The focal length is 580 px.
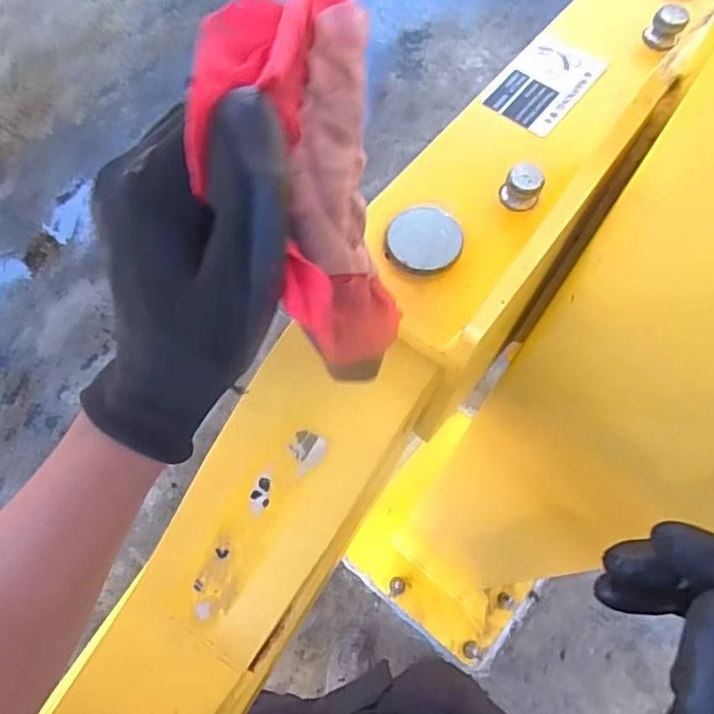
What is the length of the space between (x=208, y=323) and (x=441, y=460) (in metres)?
1.216

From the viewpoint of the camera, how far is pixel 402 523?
1.383 meters

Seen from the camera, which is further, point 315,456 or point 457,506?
point 457,506

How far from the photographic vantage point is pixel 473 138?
392mm

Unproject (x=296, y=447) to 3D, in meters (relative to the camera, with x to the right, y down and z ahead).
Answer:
(-0.036, 0.053, 0.337)

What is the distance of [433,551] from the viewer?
137.6 cm

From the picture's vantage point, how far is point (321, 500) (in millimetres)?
331

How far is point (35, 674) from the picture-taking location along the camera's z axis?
0.817 ft

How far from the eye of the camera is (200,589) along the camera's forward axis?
1.088 ft

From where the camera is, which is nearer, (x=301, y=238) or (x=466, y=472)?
(x=301, y=238)

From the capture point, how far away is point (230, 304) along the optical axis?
0.695 feet

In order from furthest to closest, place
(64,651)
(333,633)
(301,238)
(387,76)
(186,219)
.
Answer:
(387,76) → (333,633) → (64,651) → (301,238) → (186,219)

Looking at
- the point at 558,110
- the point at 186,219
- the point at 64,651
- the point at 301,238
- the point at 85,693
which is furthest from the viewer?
the point at 558,110

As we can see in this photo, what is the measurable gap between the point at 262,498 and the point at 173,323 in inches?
6.02

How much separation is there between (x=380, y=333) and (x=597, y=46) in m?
0.287

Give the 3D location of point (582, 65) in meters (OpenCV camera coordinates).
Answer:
(0.155, -0.201, 0.415)

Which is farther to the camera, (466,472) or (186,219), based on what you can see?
(466,472)

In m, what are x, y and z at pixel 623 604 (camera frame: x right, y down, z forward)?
(0.114, 0.107, 0.255)

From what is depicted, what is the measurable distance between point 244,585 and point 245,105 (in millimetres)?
256

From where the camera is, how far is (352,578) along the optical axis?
1.387 meters

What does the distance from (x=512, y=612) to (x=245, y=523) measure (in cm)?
120.6

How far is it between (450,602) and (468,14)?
2.106 metres

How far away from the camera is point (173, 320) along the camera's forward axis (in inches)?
8.53
